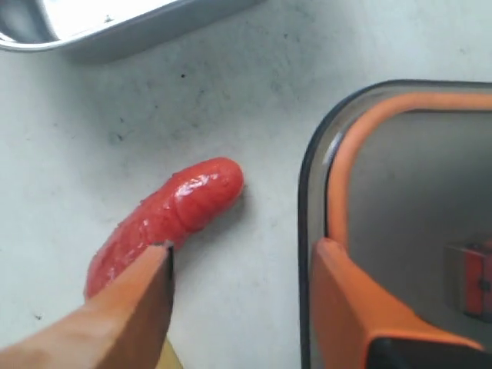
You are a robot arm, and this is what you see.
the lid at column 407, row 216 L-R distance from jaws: right: 81 mm
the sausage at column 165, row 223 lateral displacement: left: 33 mm
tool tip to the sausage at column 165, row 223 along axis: 45 mm
